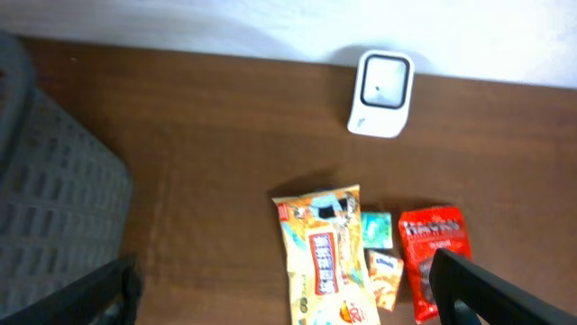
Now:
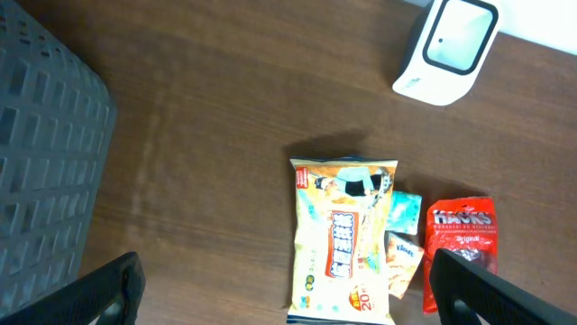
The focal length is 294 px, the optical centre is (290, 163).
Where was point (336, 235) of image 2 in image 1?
[318, 255]
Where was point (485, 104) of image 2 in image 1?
[430, 130]
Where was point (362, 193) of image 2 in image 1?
[333, 215]
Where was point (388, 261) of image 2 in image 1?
[370, 275]
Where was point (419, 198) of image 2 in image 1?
[388, 214]
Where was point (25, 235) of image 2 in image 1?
[65, 275]
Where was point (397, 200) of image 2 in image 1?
[368, 219]
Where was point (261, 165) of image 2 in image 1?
[250, 209]
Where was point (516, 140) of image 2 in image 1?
[465, 154]
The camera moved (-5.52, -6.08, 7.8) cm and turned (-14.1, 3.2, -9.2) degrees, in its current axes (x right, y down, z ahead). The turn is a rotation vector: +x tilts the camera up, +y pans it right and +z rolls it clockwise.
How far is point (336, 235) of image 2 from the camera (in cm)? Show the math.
Match in image 1: (318, 255)
Lens distortion: small
With the camera's turn undone = (318, 255) rotated by (14.1, -3.2, 9.2) degrees = (292, 182)
Disparity in y = 182 - 235 = -53 px
Pixels from centre = 182 - 163 = 19 px
Depth = (focal length * move down - pixels from centre * move ahead) / disparity = (294 * (-6.08) - 19 * 7.8) / (-53) = (-1787.52 - 148.2) / (-53) = -1935.72 / (-53) = 36.5 cm
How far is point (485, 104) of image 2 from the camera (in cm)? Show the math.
Match in image 1: (430, 130)
Lens distortion: small
With the camera's turn undone = (430, 130) rotated by (14.1, -3.2, 9.2) degrees = (426, 78)
Disparity in x = 426 - 485 = -59 px
Pixels from centre = 426 - 290 = 136 px
Depth = (focal length * move right - pixels from centre * move ahead) / disparity = (294 * (-5.52) - 136 * 7.8) / (-59) = (-1622.88 - 1060.8) / (-59) = -2683.68 / (-59) = 45.5 cm
